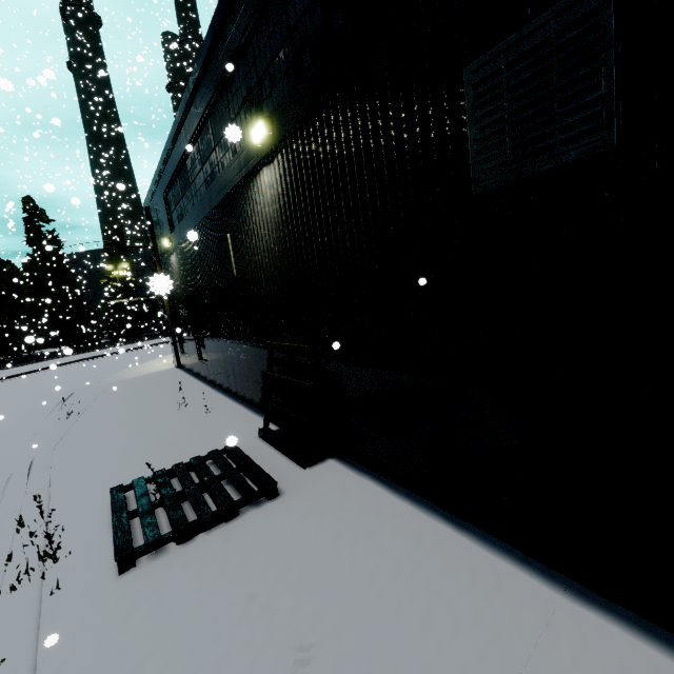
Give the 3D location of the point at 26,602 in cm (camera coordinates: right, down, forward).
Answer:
(-314, 269, 341)

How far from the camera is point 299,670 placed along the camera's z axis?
2.51 metres

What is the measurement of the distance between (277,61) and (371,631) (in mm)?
7260

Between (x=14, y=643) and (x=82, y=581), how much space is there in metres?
0.69

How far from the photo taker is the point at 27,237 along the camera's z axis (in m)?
42.6

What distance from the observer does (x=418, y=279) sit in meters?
3.65

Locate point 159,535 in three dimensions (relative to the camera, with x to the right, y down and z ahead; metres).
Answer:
(-2.07, 2.32, 3.94)

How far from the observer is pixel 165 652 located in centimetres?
277

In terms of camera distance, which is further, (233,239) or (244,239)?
(233,239)

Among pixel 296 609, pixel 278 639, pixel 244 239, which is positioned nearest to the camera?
pixel 278 639

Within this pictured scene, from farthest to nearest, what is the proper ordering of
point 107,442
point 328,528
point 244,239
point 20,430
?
point 20,430 → point 107,442 → point 244,239 → point 328,528

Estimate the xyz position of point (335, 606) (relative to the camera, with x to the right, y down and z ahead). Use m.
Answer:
(-0.01, 2.37, 2.96)

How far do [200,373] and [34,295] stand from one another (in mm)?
47641

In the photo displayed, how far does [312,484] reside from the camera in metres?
4.88

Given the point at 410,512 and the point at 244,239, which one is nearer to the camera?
the point at 410,512

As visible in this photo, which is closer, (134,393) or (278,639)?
(278,639)

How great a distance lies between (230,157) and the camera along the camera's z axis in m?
7.46

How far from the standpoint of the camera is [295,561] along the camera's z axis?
3.52 meters

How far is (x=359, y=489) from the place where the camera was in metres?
4.63

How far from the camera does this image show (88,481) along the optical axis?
5965 millimetres

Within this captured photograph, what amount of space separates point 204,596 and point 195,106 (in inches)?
384

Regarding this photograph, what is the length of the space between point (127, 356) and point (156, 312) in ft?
93.4

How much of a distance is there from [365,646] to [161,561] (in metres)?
2.49
